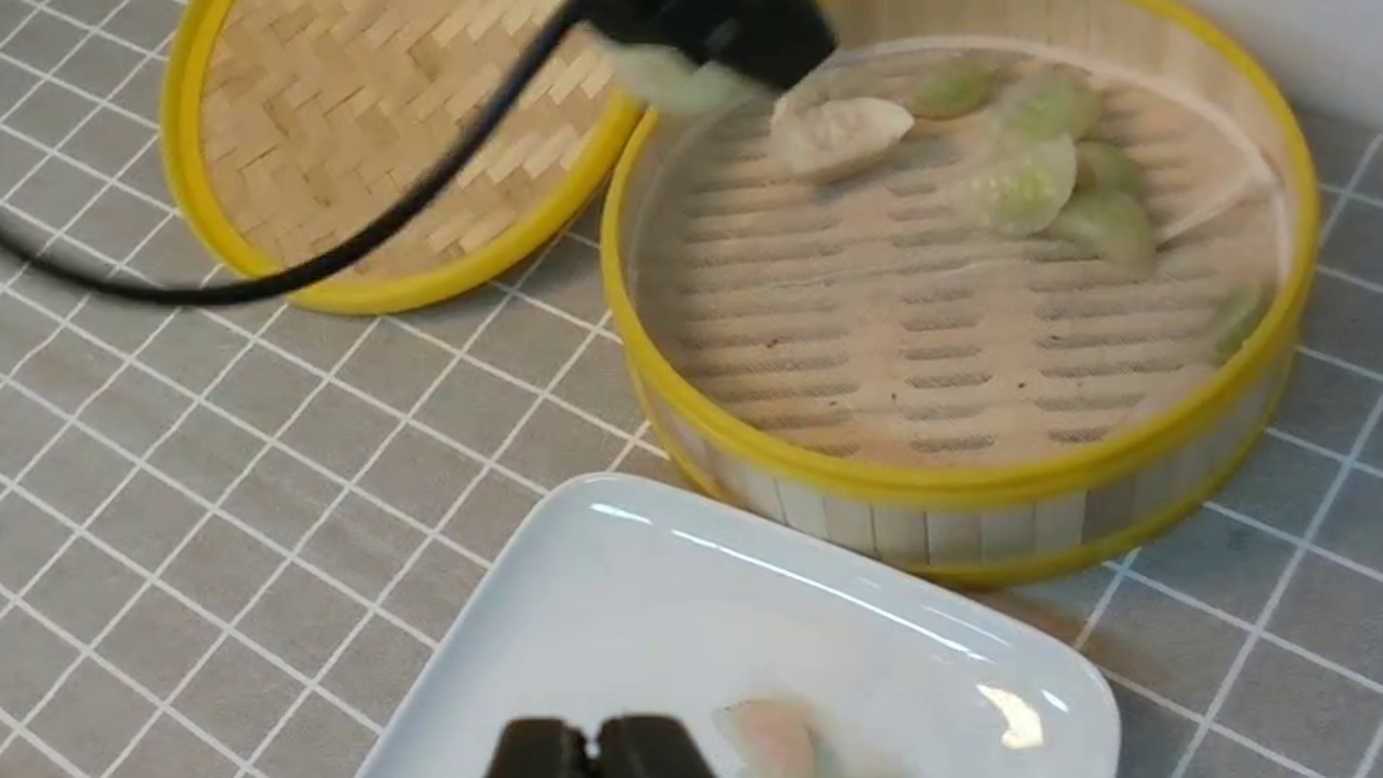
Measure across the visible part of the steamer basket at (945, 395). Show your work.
Real size ≈ 26.7 cm
Edges: (628, 147), (1287, 366)
Apparent size = sqrt((1287 - 628)^2 + (366 - 147)^2) = 694 px
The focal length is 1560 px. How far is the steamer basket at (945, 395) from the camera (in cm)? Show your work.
Depth = focal length * real size / apparent size = 1560 * 26.7 / 694 = 60.0 cm
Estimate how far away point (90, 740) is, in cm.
63.7
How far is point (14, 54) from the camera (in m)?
0.93
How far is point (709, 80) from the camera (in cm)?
42.8
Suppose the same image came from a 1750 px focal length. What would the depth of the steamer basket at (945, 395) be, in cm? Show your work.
Depth = focal length * real size / apparent size = 1750 * 26.7 / 694 = 67.3 cm
